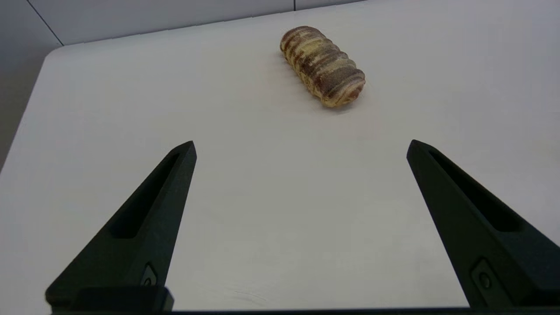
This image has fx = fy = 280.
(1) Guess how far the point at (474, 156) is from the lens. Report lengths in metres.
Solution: I'd estimate 0.334 m.
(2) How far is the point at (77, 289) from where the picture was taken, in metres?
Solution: It's about 0.061 m away.
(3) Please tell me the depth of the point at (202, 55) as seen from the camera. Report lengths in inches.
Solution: Depth: 17.7 in.
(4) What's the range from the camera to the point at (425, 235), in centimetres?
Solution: Looks like 28.6 cm.
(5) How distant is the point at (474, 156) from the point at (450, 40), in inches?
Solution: I'd say 8.9 in.
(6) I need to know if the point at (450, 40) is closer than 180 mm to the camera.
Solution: no
